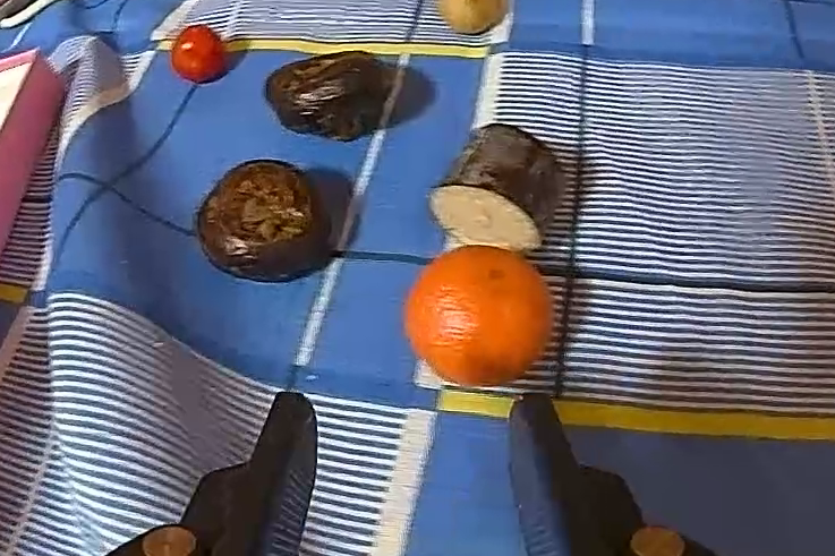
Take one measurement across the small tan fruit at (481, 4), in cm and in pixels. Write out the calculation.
Physical size ≈ 3.0 cm
Endpoints: (437, 4), (507, 4)
Size in pixels = 507 - 437 = 70 px
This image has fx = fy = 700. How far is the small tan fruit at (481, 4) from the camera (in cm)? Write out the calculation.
Depth = focal length * physical size / size in pixels = 700 * 3.0 / 70 = 30.0 cm
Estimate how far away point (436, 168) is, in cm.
24.9
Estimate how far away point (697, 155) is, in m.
0.23
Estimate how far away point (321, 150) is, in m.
0.27
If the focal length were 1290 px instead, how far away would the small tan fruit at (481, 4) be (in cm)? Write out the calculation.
Depth = focal length * physical size / size in pixels = 1290 * 3.0 / 70 = 55.3 cm
